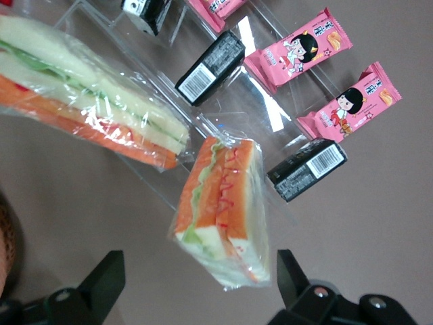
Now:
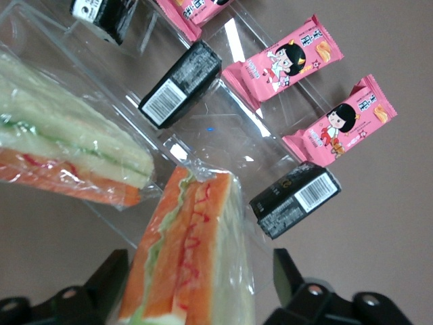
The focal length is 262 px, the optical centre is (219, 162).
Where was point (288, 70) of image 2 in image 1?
[302, 58]
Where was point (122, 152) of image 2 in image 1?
[166, 121]
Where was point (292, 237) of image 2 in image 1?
[303, 213]
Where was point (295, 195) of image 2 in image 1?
[307, 163]
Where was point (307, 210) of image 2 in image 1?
[317, 177]
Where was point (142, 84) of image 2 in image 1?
[171, 71]
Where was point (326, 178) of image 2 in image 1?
[334, 149]
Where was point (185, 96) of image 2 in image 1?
[215, 77]
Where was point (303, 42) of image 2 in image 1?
[316, 33]
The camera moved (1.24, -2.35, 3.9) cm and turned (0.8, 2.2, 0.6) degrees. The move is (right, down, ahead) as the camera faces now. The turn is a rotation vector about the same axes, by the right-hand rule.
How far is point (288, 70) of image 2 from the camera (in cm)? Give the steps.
Match in image 1: (302, 58)
Lens distortion: small
Without the rotation = (302, 58) rotated by (-0.8, -2.2, -0.6) degrees = (290, 63)
Parallax in y = 63 - 70 = -7 px, too small to triangulate
Depth: about 27.6 cm
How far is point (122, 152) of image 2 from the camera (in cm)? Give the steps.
Match in image 1: (166, 121)
Lens distortion: small
Without the rotation = (166, 121) rotated by (-0.8, -2.2, -0.6) degrees = (155, 125)
Parallax in x = 155 - 122 = 33 px
Pixels from centre = 155 - 219 = -64 px
Depth = (focal length * move right - pixels from centre * move ahead) / parallax = (262 * 1.24 - (-64) * 3.9) / 33 = (324.88 - (-249.6)) / 33 = 574.48 / 33 = 17.4 cm
